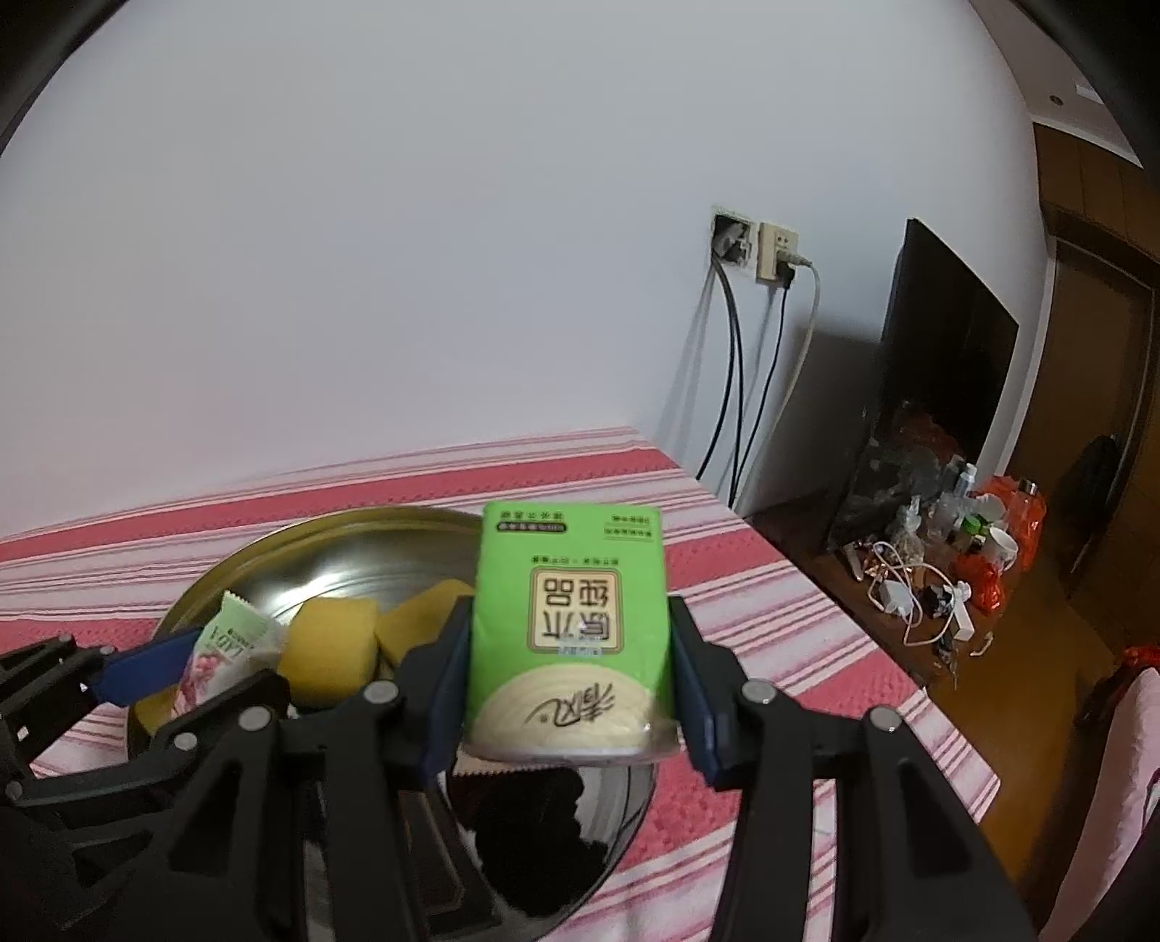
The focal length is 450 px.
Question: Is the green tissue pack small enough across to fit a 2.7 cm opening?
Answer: No

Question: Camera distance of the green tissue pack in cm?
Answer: 10.7 cm, roughly.

